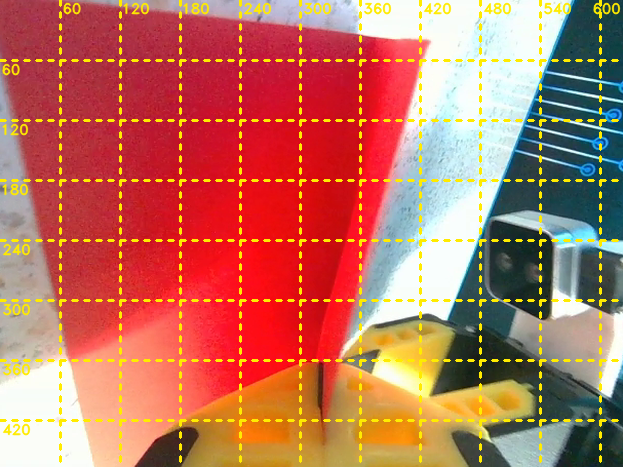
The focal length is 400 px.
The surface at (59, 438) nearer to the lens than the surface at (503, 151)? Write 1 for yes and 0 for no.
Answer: 1
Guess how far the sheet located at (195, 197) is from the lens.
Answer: approx. 9.1 cm
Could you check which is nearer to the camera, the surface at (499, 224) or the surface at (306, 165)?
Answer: the surface at (306, 165)
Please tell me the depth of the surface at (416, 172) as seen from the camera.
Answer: approx. 21.9 cm
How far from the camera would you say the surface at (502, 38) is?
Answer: approx. 26.4 cm
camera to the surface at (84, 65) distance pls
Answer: approx. 6.3 cm
